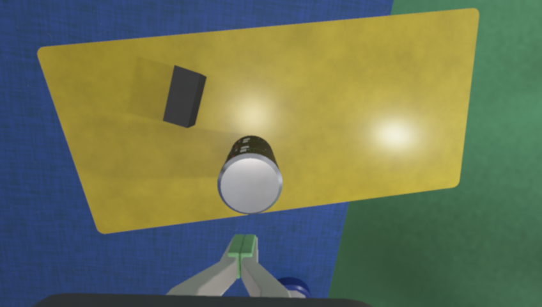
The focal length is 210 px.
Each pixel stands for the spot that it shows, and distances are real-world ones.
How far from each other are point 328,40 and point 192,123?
0.730 feet

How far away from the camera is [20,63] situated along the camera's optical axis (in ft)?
0.911

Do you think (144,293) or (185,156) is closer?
(185,156)

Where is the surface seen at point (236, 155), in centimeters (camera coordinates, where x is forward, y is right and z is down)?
(20.9, -3.3, 0.2)

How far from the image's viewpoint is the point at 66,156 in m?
0.310

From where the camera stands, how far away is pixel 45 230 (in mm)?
333

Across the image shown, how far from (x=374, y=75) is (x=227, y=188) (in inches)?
10.57

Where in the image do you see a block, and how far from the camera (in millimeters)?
(184, 97), 268 millimeters

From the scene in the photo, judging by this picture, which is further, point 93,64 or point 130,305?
point 93,64

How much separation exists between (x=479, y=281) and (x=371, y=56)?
5.683ft

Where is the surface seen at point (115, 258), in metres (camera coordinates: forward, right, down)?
(0.354, -0.258, 0.175)

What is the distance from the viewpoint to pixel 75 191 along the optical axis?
32.3cm

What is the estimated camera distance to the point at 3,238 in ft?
1.087

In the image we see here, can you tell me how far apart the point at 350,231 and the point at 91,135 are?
3.778 ft

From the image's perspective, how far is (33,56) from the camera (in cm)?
27.7

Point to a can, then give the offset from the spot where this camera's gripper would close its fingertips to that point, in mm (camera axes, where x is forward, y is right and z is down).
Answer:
(250, 176), offset (102, -7, -23)

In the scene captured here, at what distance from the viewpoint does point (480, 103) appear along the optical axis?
1.015 m

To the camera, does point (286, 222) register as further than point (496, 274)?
No

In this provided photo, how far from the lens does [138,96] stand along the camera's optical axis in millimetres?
298
